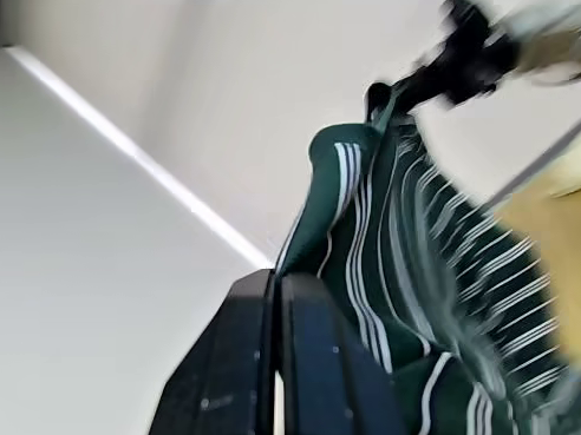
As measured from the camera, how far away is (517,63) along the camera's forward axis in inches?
14.74

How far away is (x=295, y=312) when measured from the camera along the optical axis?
7.0cm

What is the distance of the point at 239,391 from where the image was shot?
0.186 ft

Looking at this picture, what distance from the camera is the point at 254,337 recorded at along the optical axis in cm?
6.5

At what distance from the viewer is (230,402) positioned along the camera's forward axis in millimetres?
55

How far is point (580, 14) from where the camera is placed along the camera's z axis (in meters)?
0.366

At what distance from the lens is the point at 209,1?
3.105 feet

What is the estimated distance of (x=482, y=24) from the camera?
0.355 metres

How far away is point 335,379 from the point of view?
0.059m
